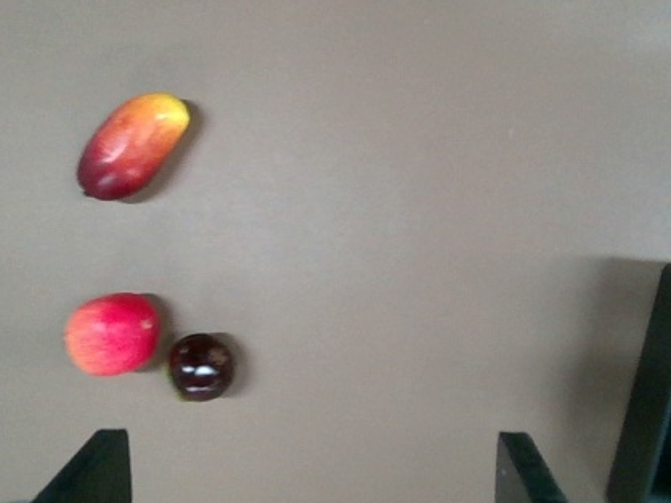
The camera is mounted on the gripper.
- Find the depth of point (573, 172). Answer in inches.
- 21.4 inches.
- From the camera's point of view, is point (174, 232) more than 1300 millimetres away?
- No.
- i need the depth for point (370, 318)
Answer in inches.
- 22.6 inches.
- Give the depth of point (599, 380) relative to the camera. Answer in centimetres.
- 54.2 centimetres.
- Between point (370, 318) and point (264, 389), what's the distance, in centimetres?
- 12.1 centimetres.
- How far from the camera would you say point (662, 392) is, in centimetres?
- 45.8 centimetres.
